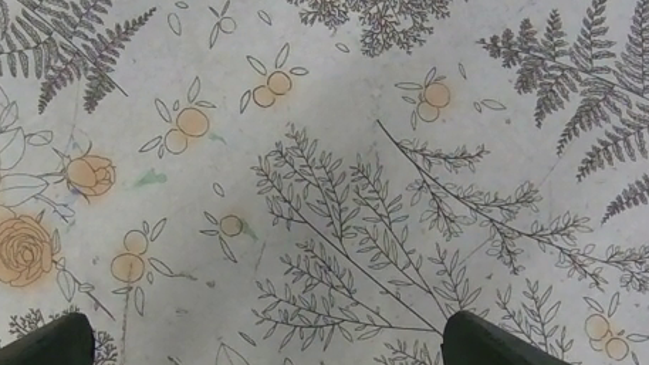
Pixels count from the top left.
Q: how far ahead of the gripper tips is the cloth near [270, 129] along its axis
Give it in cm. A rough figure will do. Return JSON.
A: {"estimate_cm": 11}
